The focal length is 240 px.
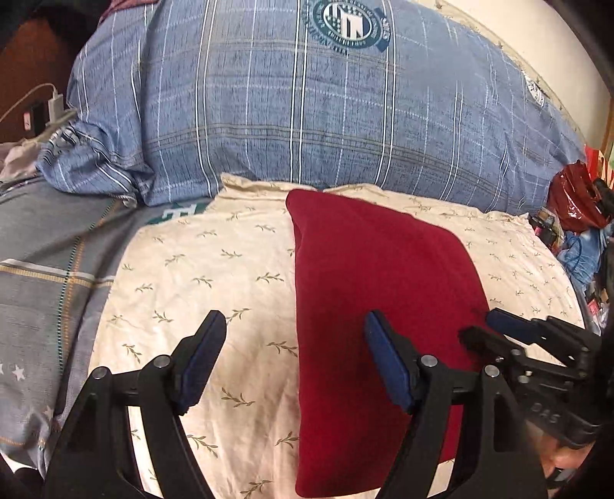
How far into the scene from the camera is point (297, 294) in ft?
0.540

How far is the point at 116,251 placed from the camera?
26.6 centimetres

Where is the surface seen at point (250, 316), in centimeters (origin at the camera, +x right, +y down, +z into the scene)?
(-4.0, 5.7, 20.2)

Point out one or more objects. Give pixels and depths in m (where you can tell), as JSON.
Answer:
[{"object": "blue plaid pillow", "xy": [307, 127], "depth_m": 0.324}, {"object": "cream cloth", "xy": [200, 284], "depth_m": 0.221}, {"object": "round green crest", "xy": [349, 23]}]

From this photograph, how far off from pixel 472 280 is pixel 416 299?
0.275ft

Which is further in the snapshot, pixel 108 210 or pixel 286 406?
pixel 108 210

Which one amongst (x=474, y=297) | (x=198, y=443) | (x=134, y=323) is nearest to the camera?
(x=198, y=443)

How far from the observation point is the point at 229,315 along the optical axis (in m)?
0.200

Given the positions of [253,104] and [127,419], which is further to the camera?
[253,104]

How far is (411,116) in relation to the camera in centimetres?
32.4

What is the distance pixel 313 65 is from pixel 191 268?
338mm

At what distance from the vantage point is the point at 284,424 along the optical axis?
0.445 feet

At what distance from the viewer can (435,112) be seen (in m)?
0.319

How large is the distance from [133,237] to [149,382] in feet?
0.989

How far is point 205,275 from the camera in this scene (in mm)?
229

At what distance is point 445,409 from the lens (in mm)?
46

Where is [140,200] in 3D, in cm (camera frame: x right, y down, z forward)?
(-26.4, -8.7, 33.3)

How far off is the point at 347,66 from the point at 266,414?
17.76 inches
